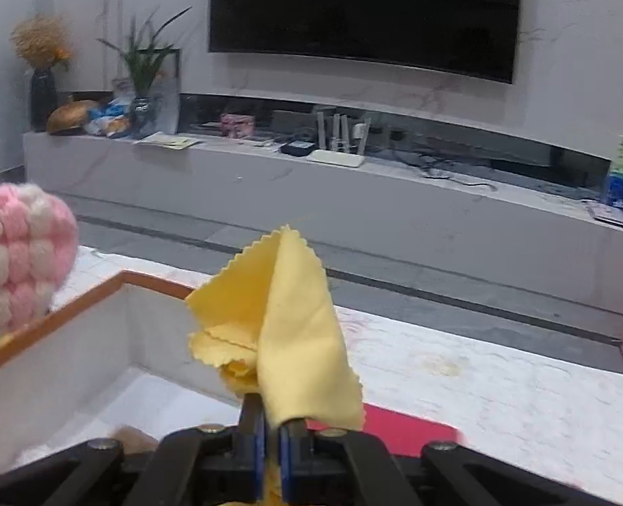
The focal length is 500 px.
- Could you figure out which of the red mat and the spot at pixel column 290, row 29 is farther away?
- The spot at pixel column 290, row 29 lies farther out.
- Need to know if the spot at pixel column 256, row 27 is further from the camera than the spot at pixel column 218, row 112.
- no
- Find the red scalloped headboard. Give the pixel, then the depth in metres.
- I don't see a red scalloped headboard.
